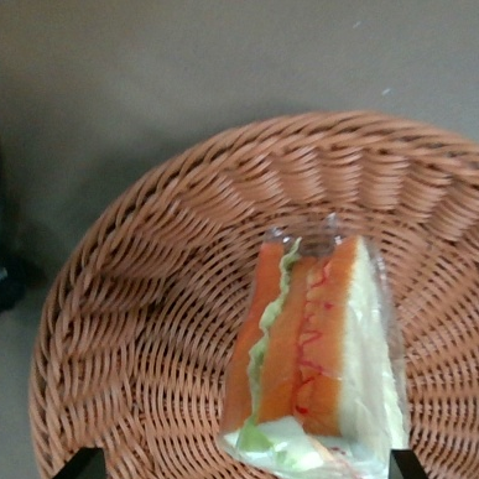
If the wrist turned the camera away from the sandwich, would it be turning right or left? Left.
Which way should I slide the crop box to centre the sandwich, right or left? Right.
